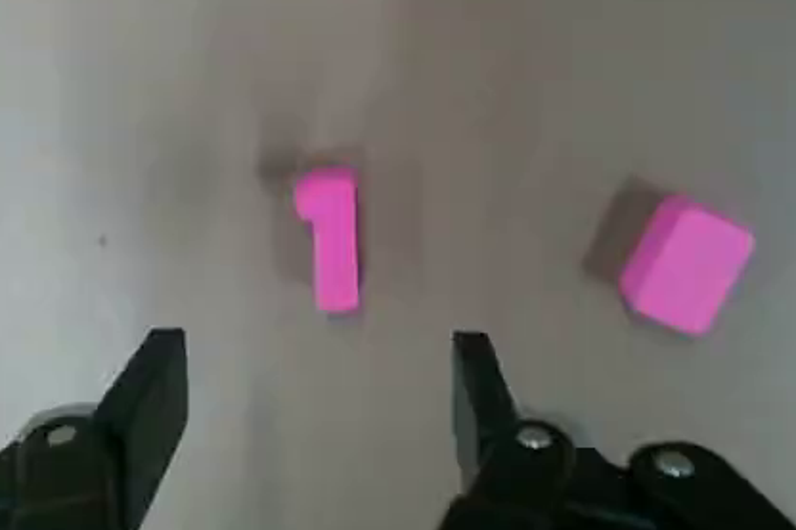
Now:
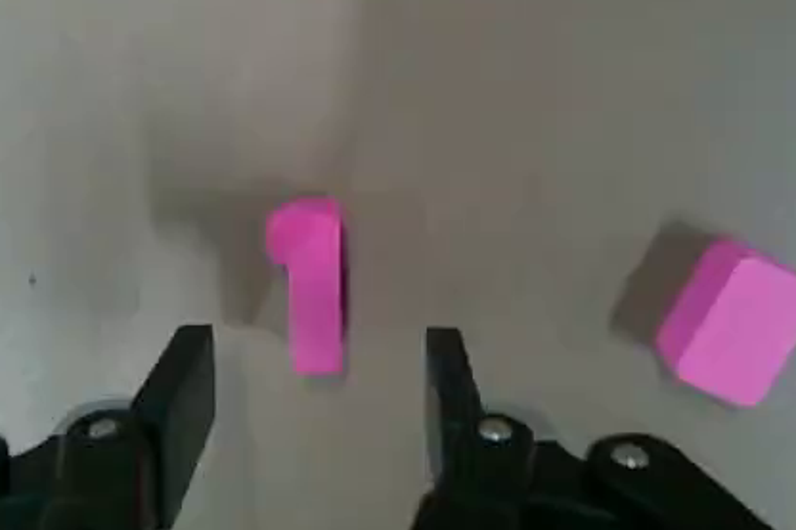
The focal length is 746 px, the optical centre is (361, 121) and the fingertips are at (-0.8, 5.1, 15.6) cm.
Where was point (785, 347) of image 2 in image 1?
[724, 285]
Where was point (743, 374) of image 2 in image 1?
[690, 308]
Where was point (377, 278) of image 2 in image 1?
[388, 233]
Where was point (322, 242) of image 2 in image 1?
[340, 202]
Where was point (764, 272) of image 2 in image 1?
[706, 222]
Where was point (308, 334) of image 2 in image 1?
[330, 281]
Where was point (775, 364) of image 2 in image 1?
[716, 299]
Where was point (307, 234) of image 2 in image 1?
[328, 196]
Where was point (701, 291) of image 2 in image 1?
[655, 239]
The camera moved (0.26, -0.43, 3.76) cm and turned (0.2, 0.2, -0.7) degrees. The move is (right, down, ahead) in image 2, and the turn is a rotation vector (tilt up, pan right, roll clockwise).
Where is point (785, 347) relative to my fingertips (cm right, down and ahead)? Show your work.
In image 1: (724, 285)
Lens distortion: small
Corrected for the turn = (724, 285) rotated by (-0.2, -0.2, 0.7) degrees = (719, 292)
Shift in x = 719 - 785 = -66 px
Pixels from centre = 719 - 361 = 358 px
Depth = (focal length * move right - pixels from centre * move ahead) / shift = (746 * 0.26 - 358 * 3.76) / (-66) = (193.96 - 1346.08) / (-66) = -1152.12 / (-66) = 17.5 cm
Right of the camera = (x - centre x) * depth / focal length = (785 - 361) * 17.5 / 746 = 9.9 cm
Down from the camera = (y - centre y) * depth / focal length = (347 - 121) * 17.5 / 746 = 5.3 cm
From the fingertips = (right, down, depth) - fingertips = (9.9, 5.3, 17.5) - (-0.8, 5.1, 15.6) = (10.7, 0.2, 1.9) cm
Would the fingertips close on that exact spot? no
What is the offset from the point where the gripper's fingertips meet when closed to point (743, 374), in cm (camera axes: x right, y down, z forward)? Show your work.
In image 1: (690, 308)
Lens distortion: small
Corrected for the turn = (690, 308) rotated by (-0.2, -0.2, 0.7) degrees = (685, 314)
Shift in y = 314 - 374 = -60 px
Pixels from centre = 314 - 121 = 193 px
Depth = (focal length * move down - pixels from centre * move ahead) / shift = (746 * (-0.43) - 193 * 3.76) / (-60) = (-320.78 - 725.68) / (-60) = -1046.46 / (-60) = 17.4 cm
Right of the camera: about 9.0 cm
Down from the camera: about 6.0 cm
From the fingertips = (right, down, depth) - fingertips = (9.0, 6.0, 17.4) - (-0.8, 5.1, 15.6) = (9.8, 0.9, 1.8) cm
Would the fingertips close on that exact spot? no
